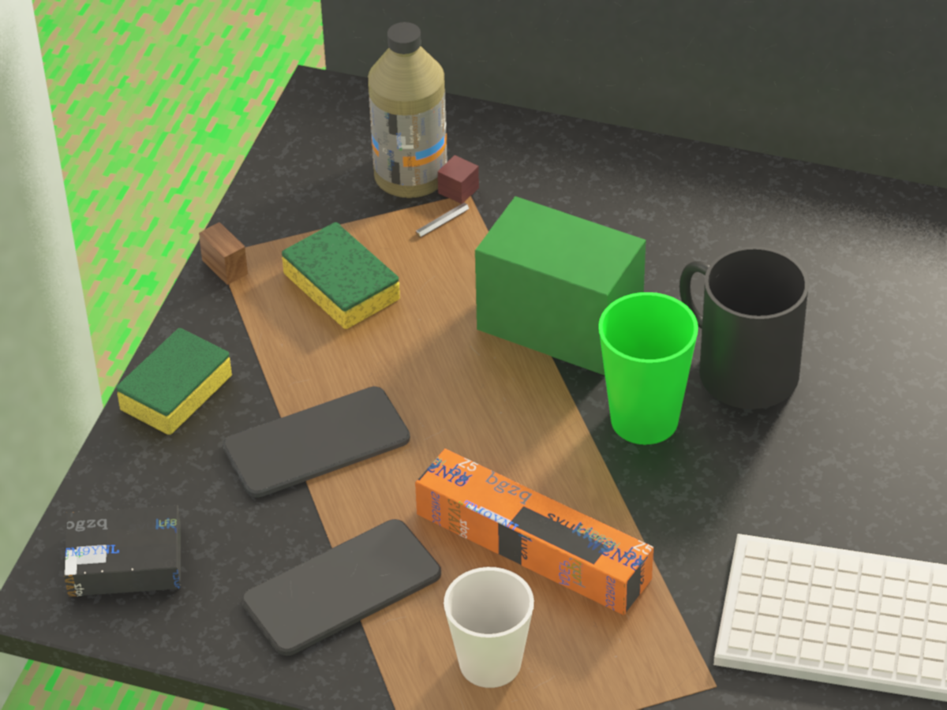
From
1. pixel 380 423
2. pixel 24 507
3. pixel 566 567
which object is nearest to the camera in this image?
pixel 566 567

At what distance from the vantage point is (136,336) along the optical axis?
11.267 ft

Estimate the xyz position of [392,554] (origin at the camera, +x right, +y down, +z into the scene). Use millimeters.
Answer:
(-67, 165, 2167)

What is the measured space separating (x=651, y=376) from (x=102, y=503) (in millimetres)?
475

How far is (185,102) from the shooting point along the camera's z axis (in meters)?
3.762

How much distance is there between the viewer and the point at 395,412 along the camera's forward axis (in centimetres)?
227.9

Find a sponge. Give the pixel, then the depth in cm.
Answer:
(174,380), 228.2 cm

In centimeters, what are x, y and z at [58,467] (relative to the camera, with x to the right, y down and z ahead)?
(-47.8, 13.0, 303.5)

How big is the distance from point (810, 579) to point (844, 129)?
24.40 inches

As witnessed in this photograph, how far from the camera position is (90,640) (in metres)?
2.122

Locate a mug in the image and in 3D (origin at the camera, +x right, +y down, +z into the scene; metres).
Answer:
(746, 343), at (0.231, -0.010, 2.230)

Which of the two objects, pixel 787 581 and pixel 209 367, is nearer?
pixel 787 581

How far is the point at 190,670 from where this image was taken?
2.099 meters

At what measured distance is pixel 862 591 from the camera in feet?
6.960

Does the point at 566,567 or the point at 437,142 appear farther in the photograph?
the point at 437,142

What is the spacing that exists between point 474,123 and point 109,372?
0.986m

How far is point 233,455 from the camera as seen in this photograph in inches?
88.50

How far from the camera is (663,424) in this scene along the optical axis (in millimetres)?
2243

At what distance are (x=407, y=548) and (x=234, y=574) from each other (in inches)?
5.66
